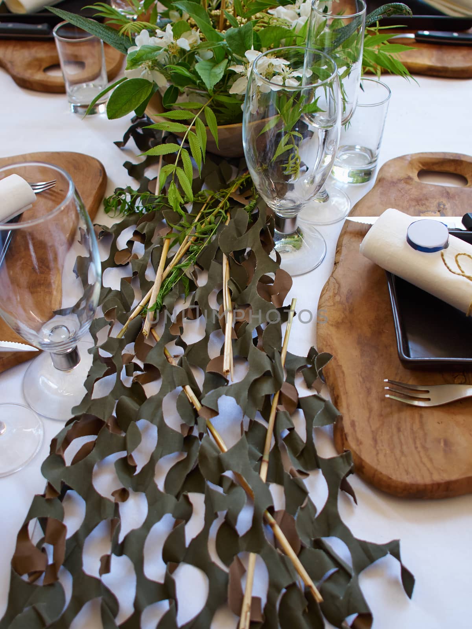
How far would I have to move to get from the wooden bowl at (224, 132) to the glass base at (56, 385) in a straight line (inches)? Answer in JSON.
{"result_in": 12.0}
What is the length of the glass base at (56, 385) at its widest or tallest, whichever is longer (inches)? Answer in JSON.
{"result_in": 2.8}
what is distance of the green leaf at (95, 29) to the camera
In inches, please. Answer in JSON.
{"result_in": 34.0}
